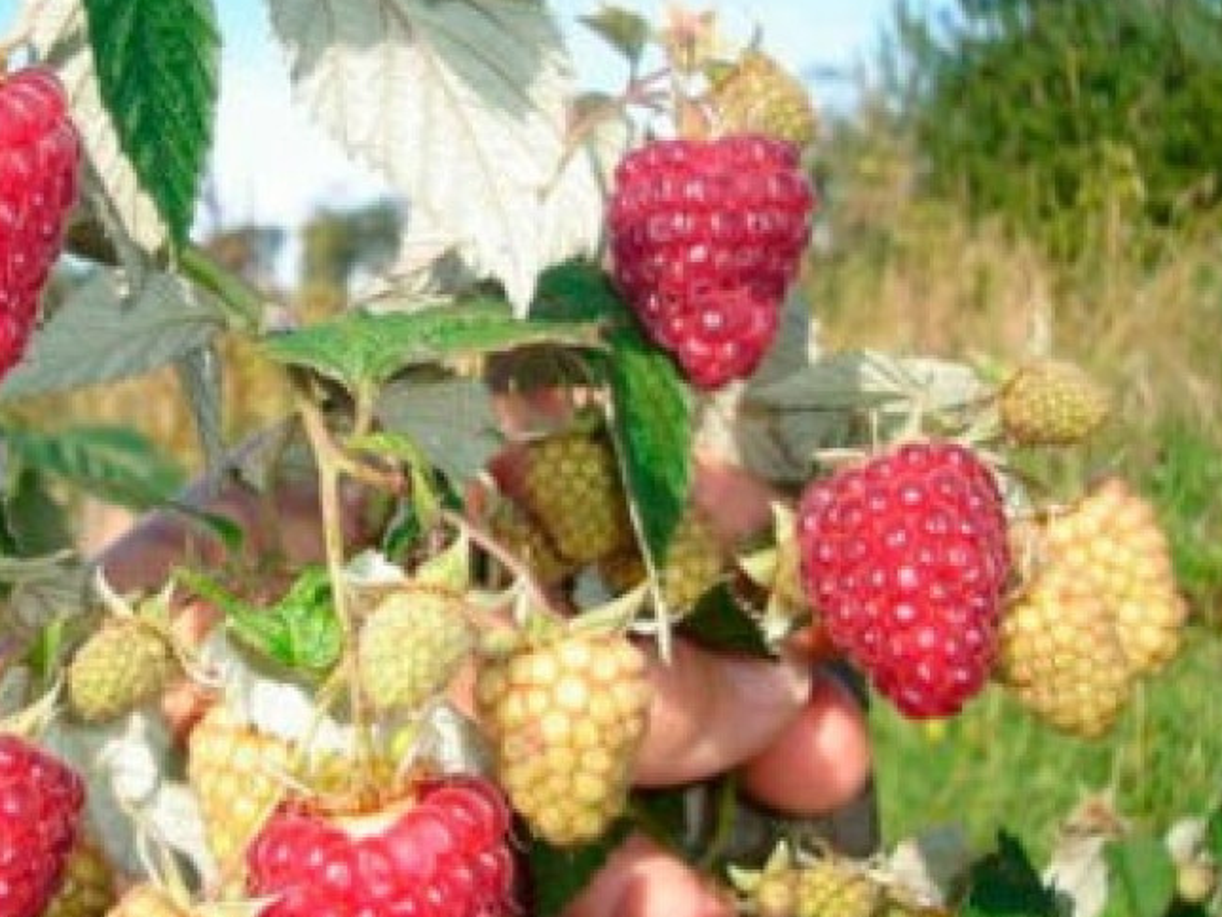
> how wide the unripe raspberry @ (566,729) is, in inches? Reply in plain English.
From the image, the width of the unripe raspberry @ (566,729) is estimated at 0.7 inches.
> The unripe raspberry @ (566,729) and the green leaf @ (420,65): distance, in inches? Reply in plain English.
The real-world distance between the unripe raspberry @ (566,729) and the green leaf @ (420,65) is approximately 2.9 inches.
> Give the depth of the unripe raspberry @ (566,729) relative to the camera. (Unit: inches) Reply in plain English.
The depth at the unripe raspberry @ (566,729) is 14.2 inches.
